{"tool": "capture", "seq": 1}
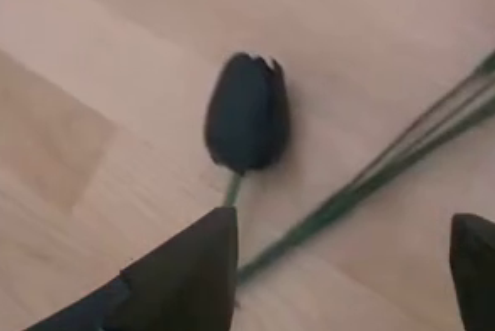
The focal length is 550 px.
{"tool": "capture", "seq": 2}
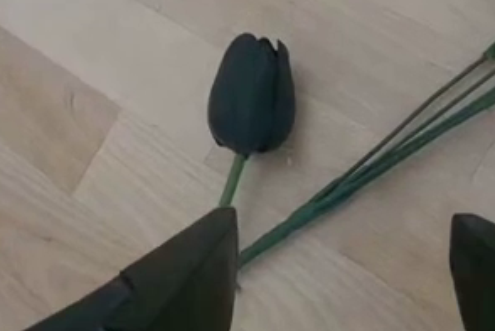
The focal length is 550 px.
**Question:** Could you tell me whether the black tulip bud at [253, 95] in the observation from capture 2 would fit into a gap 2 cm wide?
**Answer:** no

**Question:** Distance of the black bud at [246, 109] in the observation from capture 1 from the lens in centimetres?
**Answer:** 20.7 cm

